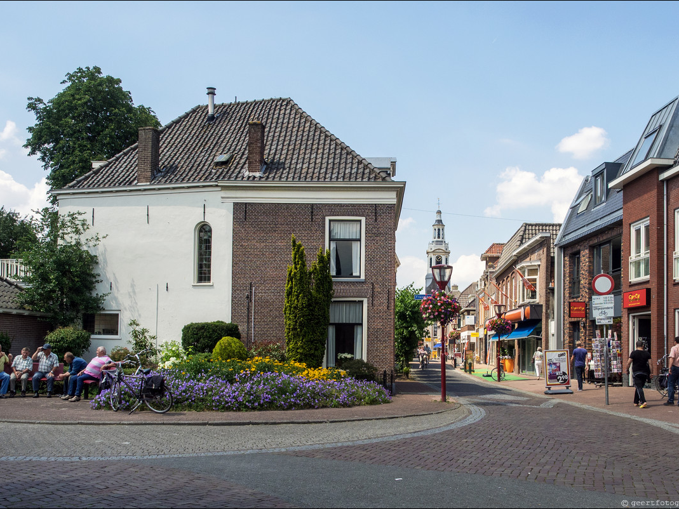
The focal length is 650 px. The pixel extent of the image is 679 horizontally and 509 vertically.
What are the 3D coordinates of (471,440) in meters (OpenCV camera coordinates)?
(2.14, 3.02, 10.45)

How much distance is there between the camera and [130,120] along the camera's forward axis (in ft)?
104

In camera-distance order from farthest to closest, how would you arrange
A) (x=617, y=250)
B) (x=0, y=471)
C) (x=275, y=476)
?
(x=617, y=250) → (x=275, y=476) → (x=0, y=471)

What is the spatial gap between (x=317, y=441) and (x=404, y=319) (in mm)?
25314

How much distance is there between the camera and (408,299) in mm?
34988

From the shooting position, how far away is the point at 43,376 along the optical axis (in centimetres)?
1577

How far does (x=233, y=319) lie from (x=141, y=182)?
617cm

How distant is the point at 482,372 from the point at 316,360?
25951mm

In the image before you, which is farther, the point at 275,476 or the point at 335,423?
the point at 335,423

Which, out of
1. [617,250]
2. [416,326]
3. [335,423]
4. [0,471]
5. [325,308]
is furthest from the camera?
[416,326]

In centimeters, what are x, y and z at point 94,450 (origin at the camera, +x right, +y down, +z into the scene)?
(-332, 267, 882)

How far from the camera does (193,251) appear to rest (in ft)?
74.2

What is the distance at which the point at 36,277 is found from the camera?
2145cm

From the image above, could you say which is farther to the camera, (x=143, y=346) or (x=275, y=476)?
(x=143, y=346)

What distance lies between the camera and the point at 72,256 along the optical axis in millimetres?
22459

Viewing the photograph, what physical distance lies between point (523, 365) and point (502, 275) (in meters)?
10.1

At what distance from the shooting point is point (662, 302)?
20.7 metres

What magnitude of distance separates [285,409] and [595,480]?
8.38 meters

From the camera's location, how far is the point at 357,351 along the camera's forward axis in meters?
21.3

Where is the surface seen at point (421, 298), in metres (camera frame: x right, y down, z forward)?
(2.45, 1.32, 19.28)

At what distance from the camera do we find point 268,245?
2186cm

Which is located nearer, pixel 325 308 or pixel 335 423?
pixel 335 423

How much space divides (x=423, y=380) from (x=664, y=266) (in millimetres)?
14688
